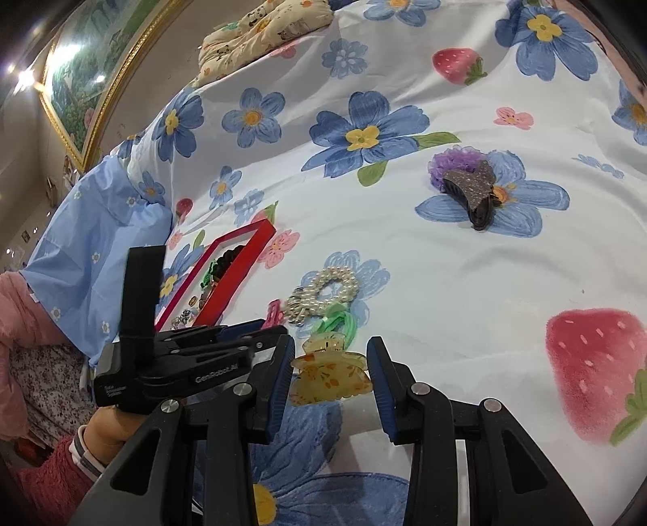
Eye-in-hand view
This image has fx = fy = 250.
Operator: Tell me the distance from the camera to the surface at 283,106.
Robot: It's about 49.6 cm away.
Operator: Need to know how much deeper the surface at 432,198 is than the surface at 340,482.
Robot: Around 15.3 cm deeper.
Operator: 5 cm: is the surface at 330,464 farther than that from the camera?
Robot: Yes
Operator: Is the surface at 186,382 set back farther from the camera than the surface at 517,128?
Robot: No
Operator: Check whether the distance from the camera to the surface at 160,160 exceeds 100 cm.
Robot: No
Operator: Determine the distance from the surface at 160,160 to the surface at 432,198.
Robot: 85.3 cm
